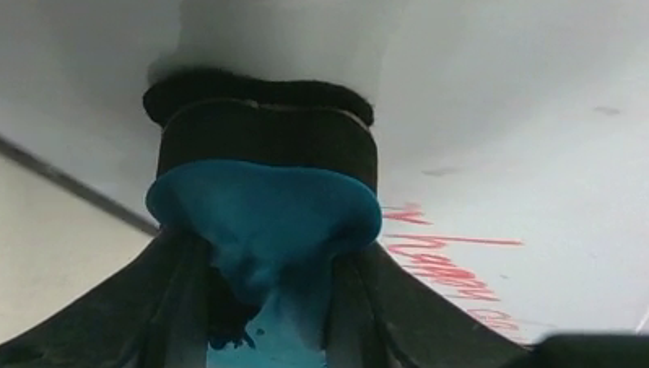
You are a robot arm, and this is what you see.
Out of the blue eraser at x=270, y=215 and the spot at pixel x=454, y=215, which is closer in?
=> It's the blue eraser at x=270, y=215.
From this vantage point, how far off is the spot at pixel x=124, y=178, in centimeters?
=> It's roughly 16.6 centimeters from the lens.
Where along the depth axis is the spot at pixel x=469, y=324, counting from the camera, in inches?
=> 3.4 inches or so.
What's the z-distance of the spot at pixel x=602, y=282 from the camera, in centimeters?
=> Somewhere near 20.8 centimeters.
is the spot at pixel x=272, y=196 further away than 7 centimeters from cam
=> yes
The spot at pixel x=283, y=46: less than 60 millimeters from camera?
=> no
